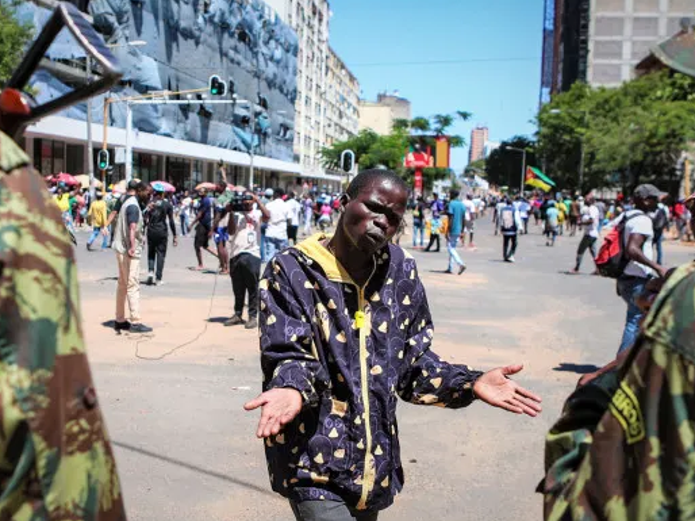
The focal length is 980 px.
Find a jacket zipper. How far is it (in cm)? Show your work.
Position in the image: (365, 398)
Edges: (365, 509), (368, 276)
Size in the image = sqrt((368 - 365)^2 + (509 - 276)^2) = 233 px
Real size ≈ 47.0 cm
Depth = focal length * real size / size in the image = 980 * 47.0 / 233 = 197.7 cm
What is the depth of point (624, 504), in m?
1.16
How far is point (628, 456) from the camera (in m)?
1.17
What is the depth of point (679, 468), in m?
1.12
